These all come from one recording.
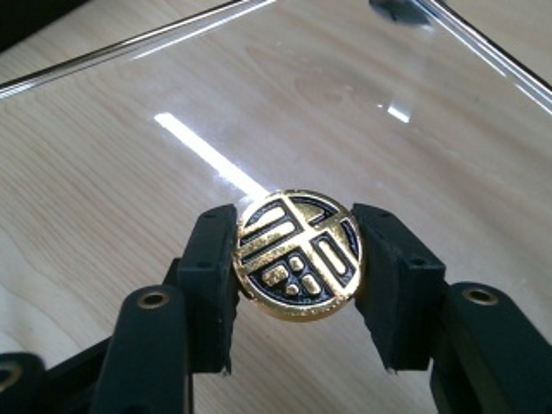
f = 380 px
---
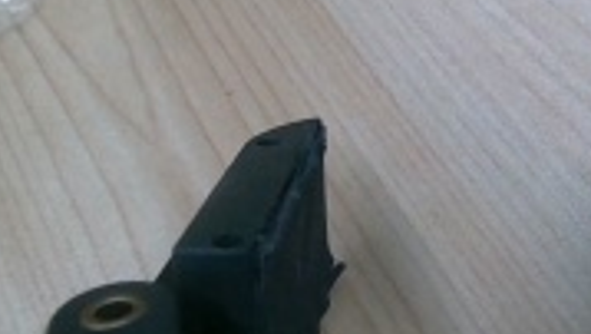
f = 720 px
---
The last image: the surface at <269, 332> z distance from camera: 7 cm
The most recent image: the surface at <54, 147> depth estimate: 13 cm
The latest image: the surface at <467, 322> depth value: 10 cm
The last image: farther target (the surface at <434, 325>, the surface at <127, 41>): the surface at <127, 41>
